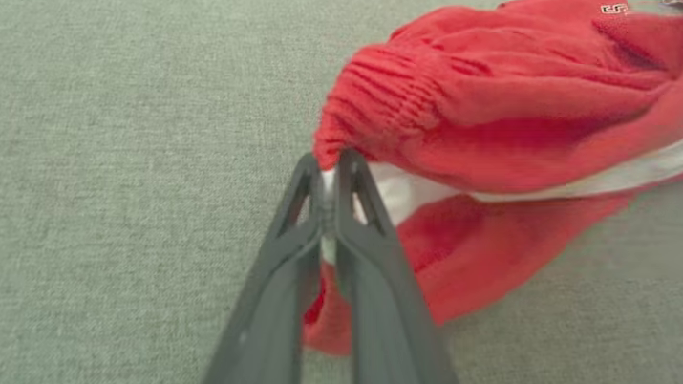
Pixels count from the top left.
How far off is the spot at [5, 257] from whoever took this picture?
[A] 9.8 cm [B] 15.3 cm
[B] 15.3 cm
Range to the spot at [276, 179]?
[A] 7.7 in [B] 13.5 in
[A] 7.7 in
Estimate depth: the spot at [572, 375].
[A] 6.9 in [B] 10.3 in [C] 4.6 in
[A] 6.9 in
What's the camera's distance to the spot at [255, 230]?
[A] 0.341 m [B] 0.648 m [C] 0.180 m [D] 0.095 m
[C] 0.180 m
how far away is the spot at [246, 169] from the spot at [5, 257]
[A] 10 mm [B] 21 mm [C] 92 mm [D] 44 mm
[C] 92 mm
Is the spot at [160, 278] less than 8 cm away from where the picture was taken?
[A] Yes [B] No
[B] No
